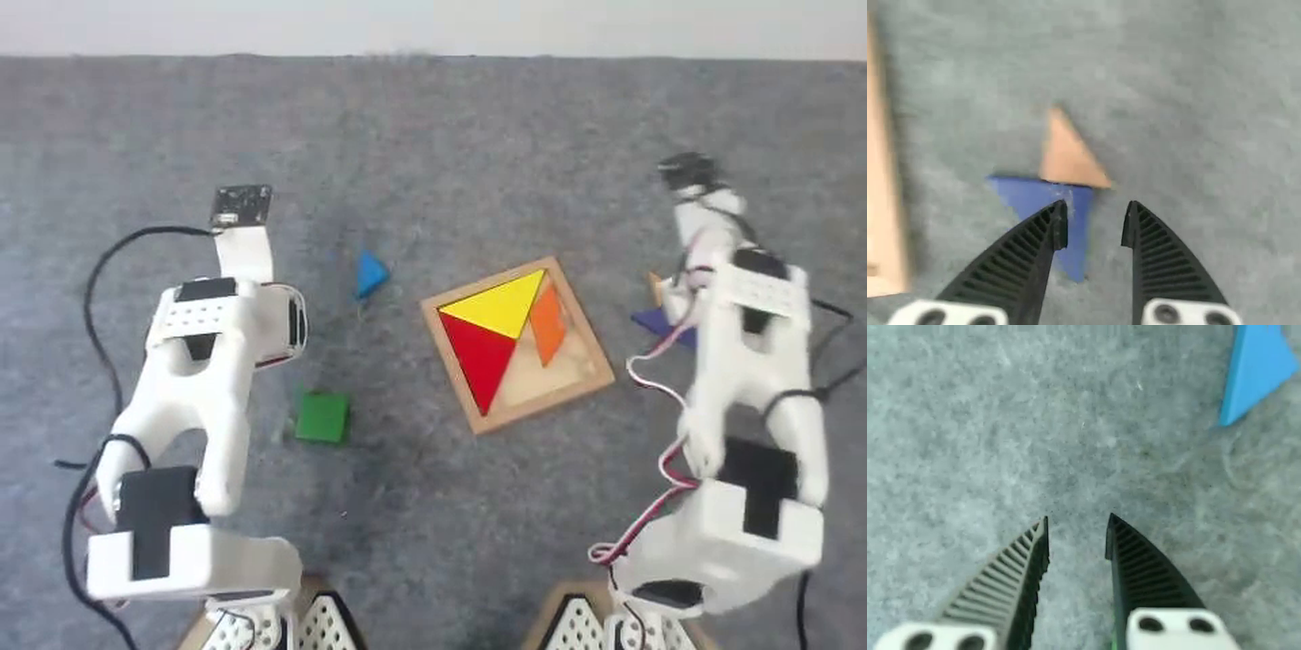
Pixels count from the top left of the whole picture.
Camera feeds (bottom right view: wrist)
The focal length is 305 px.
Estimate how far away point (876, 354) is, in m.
0.118
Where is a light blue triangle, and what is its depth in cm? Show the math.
Position in the image: (1257, 372)
Endpoints: (1228, 371), (1283, 381)
Apparent span = sqrt((1283 - 1228)^2 + (381 - 371)^2) = 56 px
Real span: about 2.0 cm
Depth = focal length * real span / apparent span = 305 * 2.0 / 56 = 10.9 cm
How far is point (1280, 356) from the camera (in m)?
0.115
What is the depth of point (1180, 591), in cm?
8.6
